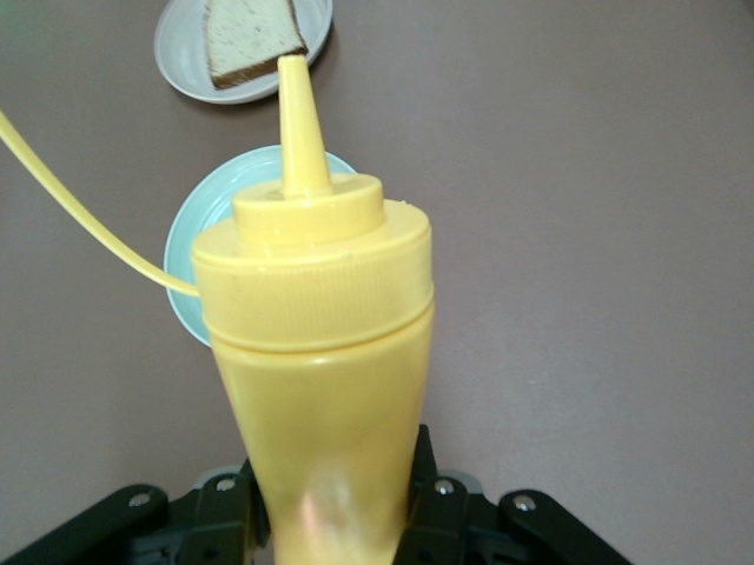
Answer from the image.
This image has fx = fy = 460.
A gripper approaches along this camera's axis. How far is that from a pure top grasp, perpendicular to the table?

21 deg

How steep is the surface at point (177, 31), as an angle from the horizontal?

31 deg

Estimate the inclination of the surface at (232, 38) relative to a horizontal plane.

1 deg

